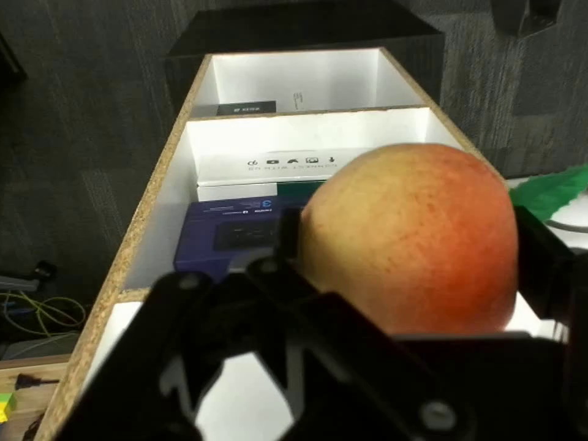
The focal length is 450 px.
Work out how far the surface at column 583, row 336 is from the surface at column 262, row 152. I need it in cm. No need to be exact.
About 42 cm
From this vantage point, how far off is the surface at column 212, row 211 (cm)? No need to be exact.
About 44 cm
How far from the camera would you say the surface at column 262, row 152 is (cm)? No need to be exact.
About 48 cm
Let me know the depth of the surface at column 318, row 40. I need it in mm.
About 711 mm
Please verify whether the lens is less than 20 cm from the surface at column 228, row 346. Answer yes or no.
Yes
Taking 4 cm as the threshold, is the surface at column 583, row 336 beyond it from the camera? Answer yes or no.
Yes
